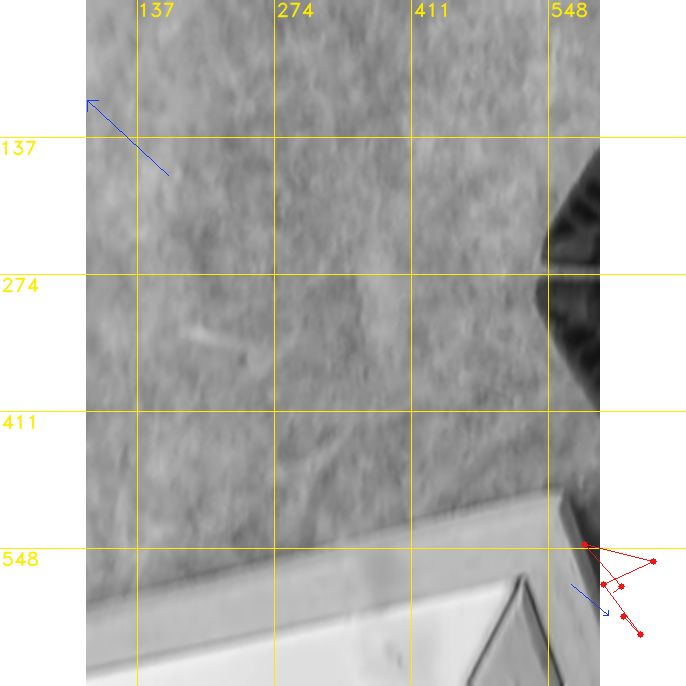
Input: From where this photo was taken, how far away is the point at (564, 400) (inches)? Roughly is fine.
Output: Approximately 6 inches.
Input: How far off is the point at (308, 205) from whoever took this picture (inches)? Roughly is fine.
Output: Looks like 6 inches.
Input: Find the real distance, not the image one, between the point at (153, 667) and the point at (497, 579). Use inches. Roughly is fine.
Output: They're about 3 inches apart.
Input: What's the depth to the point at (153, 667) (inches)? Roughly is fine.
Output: Around 7 inches.
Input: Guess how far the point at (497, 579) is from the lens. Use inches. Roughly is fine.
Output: That's 6 inches.
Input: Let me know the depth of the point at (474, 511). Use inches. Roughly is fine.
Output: About 6 inches.
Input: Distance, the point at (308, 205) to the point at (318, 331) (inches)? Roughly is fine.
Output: That's roughly 1 inch.
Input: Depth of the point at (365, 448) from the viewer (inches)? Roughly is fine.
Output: 6 inches or so.
